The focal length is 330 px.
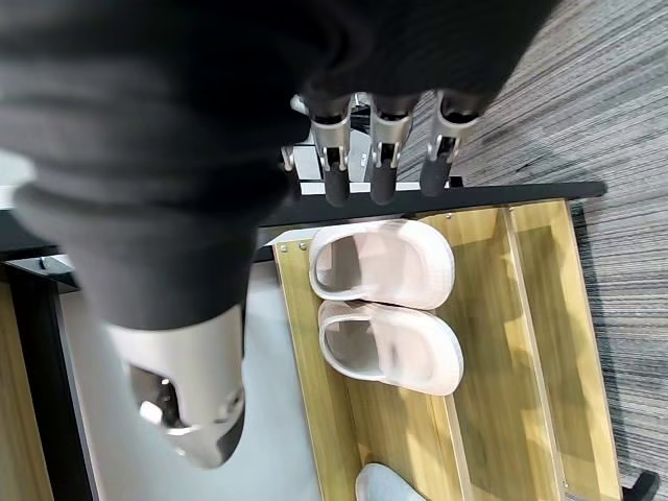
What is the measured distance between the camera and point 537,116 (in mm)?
572

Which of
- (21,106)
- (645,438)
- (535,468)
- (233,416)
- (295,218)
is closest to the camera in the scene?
(21,106)

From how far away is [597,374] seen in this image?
49.7 centimetres

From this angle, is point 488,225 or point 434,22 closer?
point 434,22

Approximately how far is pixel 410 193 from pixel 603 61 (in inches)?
16.75

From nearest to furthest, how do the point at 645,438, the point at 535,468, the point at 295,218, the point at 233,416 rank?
1. the point at 233,416
2. the point at 295,218
3. the point at 535,468
4. the point at 645,438

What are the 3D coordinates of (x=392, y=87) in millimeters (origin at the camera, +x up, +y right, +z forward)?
(36, 15, 66)

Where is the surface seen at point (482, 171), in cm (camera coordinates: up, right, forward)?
(19.1, 33.6, 67.7)

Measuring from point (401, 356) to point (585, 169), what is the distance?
18.26 inches

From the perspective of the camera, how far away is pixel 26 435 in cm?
23.1

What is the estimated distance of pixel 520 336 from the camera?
431 millimetres

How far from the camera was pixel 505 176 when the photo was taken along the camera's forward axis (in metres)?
0.64

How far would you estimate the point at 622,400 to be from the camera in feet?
1.74

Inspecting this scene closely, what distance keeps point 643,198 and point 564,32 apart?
0.29 metres

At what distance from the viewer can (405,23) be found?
0.05 m

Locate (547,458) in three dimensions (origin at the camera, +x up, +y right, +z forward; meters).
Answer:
(-0.248, 0.288, 0.412)

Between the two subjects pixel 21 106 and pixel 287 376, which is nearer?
pixel 21 106

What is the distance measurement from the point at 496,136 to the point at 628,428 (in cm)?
55.7

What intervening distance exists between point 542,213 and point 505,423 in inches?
12.76

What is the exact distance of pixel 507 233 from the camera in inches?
17.48

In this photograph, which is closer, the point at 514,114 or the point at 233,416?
the point at 233,416

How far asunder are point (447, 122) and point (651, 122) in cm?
55.1

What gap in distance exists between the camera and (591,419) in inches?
19.59
